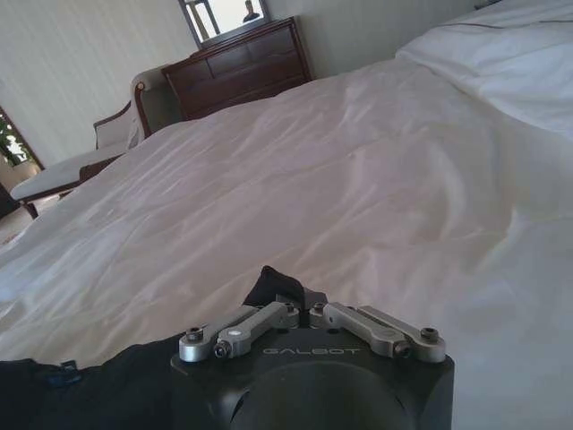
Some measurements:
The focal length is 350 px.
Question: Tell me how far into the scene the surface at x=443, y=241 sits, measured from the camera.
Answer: The depth is 0.341 m.

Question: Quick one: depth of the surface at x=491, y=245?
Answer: Approximately 0.306 m.

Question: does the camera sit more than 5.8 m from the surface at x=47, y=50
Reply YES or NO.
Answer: NO

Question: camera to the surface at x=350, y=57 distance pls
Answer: Roughly 2.978 m from the viewpoint.

